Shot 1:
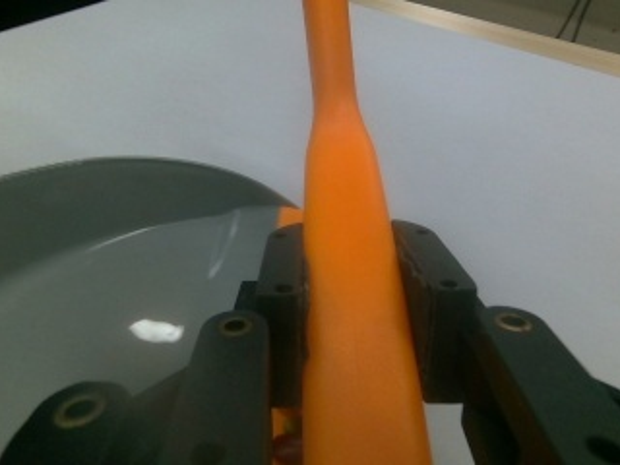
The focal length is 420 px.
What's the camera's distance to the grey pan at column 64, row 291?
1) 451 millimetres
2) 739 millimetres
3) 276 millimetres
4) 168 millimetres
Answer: 4
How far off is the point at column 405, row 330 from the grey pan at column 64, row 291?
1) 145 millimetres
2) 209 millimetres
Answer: 1
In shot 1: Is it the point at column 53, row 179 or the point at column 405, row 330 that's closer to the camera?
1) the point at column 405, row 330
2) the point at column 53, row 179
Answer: 1
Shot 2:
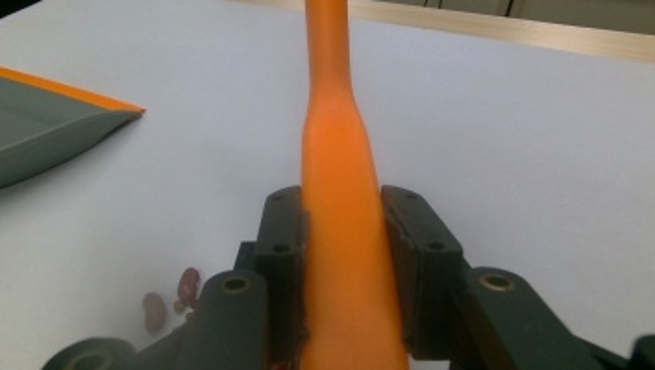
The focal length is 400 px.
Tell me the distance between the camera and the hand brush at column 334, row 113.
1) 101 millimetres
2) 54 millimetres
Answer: 1
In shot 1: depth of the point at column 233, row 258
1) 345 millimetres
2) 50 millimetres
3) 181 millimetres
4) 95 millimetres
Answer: 3
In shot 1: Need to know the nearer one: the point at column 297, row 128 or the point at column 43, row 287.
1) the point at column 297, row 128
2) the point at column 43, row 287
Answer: 2
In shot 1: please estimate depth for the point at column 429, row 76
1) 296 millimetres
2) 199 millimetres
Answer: 1
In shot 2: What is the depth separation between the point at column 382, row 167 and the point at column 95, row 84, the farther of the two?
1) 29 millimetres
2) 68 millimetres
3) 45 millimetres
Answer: 2
